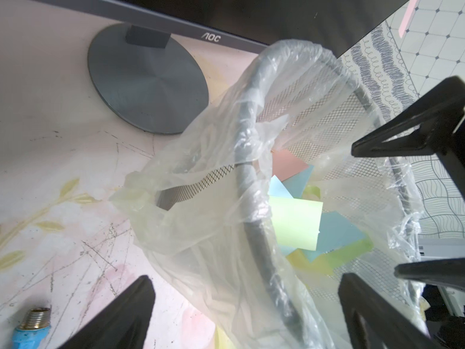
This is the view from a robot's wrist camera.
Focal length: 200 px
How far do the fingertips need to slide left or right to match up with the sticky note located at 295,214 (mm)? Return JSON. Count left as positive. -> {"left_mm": -52}
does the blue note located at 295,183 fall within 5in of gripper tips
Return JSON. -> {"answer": false}
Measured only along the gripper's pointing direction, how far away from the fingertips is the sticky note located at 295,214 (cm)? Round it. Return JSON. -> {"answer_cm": 11}
